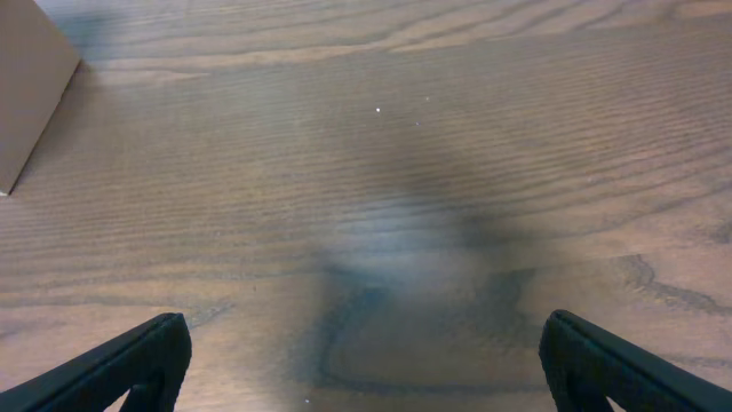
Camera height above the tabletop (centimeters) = 19
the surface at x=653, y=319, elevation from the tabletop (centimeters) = 0
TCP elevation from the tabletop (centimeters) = 9
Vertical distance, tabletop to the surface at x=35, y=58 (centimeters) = 3
